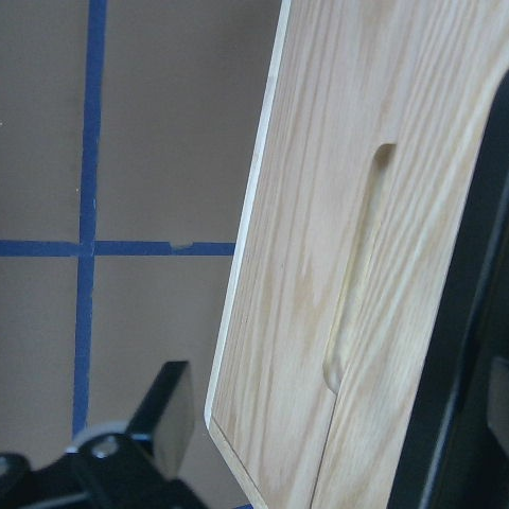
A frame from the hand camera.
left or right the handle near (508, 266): Right.
